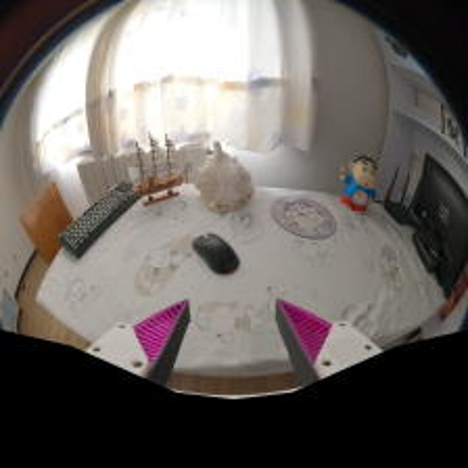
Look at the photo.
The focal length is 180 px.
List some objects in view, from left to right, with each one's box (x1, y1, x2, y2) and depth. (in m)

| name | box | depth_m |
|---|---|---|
| black keyboard | [58, 182, 140, 259] | 0.408 |
| white radiator | [77, 142, 211, 205] | 0.782 |
| wooden model ship | [134, 134, 192, 207] | 0.538 |
| black computer mouse | [192, 232, 240, 274] | 0.406 |
| large white seashell | [194, 142, 255, 211] | 0.513 |
| purple round coaster | [272, 196, 336, 238] | 0.548 |
| cartoon boy figurine | [341, 155, 378, 213] | 0.522 |

